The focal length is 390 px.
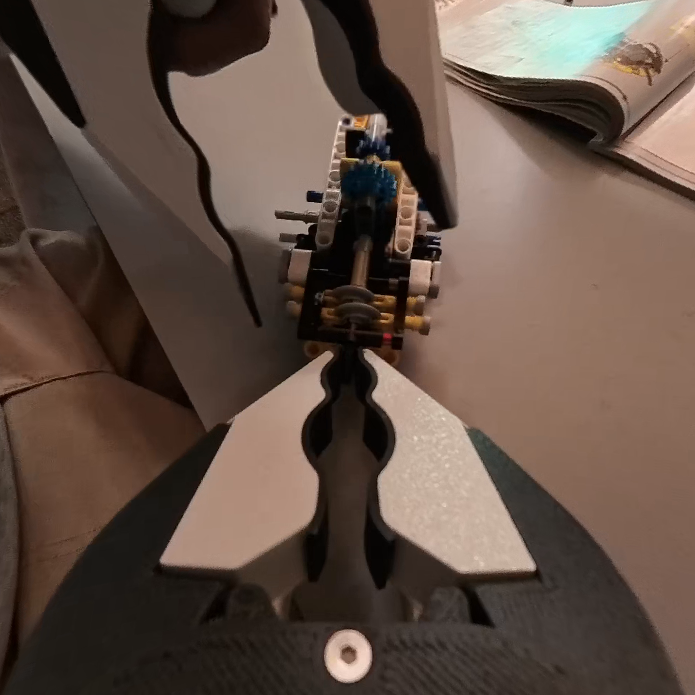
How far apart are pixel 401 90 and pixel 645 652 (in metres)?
0.130

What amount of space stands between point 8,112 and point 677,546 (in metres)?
0.725

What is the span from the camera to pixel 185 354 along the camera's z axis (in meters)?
0.184

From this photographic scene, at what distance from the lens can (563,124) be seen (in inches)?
10.63

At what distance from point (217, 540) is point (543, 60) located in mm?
342

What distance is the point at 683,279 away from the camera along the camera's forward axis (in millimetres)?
201

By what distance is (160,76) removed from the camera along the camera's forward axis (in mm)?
107

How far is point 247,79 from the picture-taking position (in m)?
0.304

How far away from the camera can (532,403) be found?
16.7 centimetres

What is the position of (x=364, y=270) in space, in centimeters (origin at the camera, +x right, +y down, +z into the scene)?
(0.7, -2.9, 15.7)

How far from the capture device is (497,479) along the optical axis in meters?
0.078

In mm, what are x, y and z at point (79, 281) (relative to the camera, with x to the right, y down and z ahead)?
(-171, -39, 257)

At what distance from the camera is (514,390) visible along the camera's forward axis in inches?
6.69

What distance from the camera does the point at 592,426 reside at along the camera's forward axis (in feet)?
0.526

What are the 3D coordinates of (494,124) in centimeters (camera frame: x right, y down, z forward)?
(9.7, -14.2, 27.1)

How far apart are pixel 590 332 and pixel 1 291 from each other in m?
0.334
